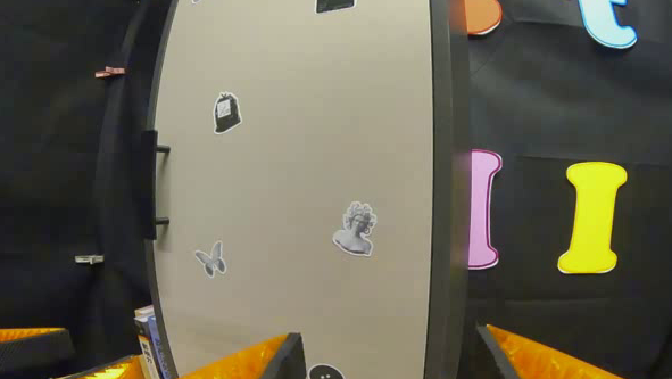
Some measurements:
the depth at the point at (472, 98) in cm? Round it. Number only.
71

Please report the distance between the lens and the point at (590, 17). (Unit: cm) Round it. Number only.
61

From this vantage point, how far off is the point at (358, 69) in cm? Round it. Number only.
30

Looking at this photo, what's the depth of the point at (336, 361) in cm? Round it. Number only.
32

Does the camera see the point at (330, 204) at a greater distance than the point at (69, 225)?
No

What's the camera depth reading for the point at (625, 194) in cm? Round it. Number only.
61

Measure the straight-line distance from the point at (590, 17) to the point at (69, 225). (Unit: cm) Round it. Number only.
163

